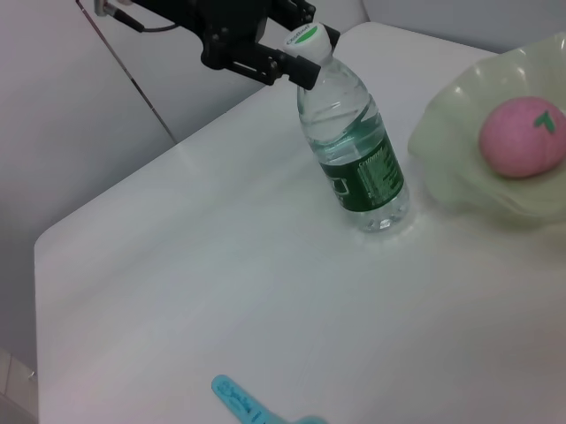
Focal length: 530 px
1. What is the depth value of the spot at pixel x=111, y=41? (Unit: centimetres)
74.4 centimetres
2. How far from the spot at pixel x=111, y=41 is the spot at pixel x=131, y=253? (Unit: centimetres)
31.1 centimetres
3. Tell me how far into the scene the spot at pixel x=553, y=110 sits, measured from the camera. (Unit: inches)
16.4 inches
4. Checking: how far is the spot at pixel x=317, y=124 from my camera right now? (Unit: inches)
16.0 inches
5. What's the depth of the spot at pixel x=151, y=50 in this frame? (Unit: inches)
30.2 inches
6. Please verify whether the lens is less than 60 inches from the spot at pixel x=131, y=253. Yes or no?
yes
